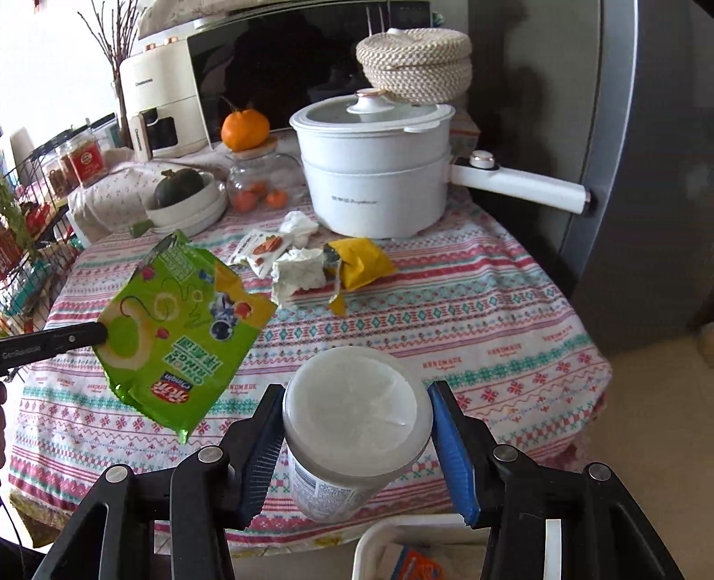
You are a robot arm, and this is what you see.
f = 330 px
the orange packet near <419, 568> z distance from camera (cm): 31.9
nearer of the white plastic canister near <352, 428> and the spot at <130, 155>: white plastic canister near <352, 428>
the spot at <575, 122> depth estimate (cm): 36.6
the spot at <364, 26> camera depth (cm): 43.5
